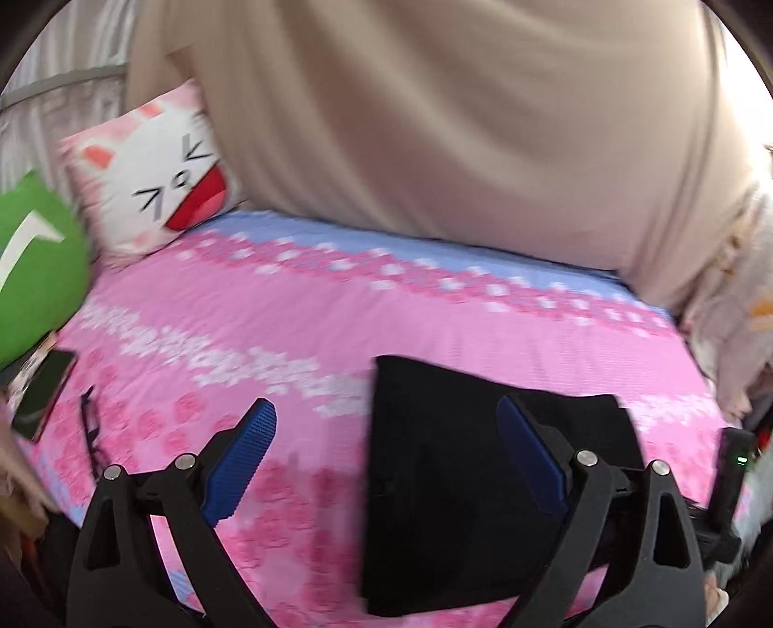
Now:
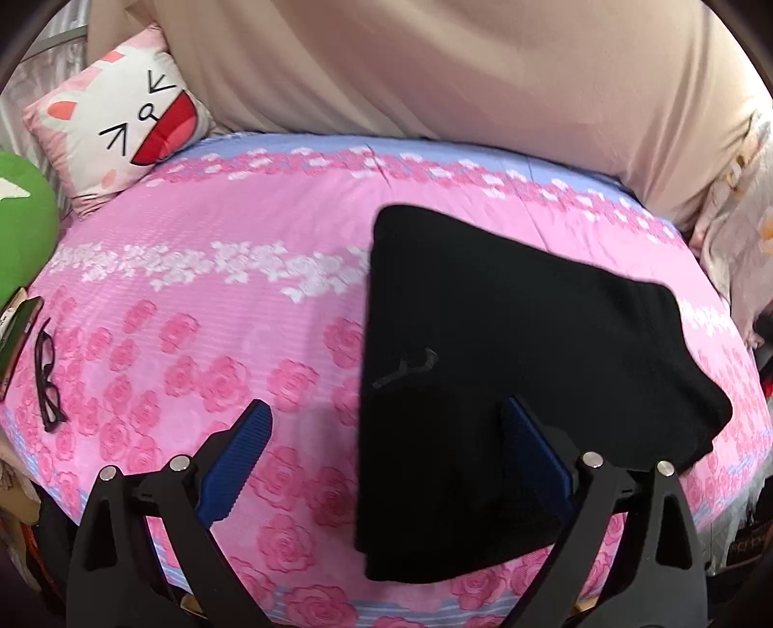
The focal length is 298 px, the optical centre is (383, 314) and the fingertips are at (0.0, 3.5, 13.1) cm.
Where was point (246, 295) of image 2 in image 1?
[284, 406]
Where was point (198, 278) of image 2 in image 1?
[241, 383]
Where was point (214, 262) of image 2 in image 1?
[254, 369]
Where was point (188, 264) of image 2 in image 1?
[230, 366]
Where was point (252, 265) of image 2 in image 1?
[290, 379]
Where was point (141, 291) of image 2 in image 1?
[186, 382]
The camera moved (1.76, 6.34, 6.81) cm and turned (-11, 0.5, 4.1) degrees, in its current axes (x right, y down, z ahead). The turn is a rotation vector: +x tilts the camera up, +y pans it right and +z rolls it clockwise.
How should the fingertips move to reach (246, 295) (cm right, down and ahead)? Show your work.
Same point in image 1: (284, 406)
Lens distortion: too large to triangulate
Depth ~ 23.4 cm
Right of the camera ~ -11.7 cm
Down from the camera ~ -1.6 cm
From the fingertips = (right, down, depth) - fingertips = (-11.7, -1.6, 23.4) - (0.0, 3.5, 13.1) = (-11.7, -5.1, 10.3) cm
Would closing now pinch that exact spot? no
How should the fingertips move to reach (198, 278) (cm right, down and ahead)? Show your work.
Same point in image 1: (241, 383)
Lens distortion: too large to triangulate
Depth ~ 24.3 cm
Right of the camera ~ -17.7 cm
Down from the camera ~ -3.4 cm
From the fingertips = (right, down, depth) - fingertips = (-17.7, -3.4, 24.3) - (0.0, 3.5, 13.1) = (-17.7, -6.9, 11.2) cm
Would closing now pinch that exact spot? no
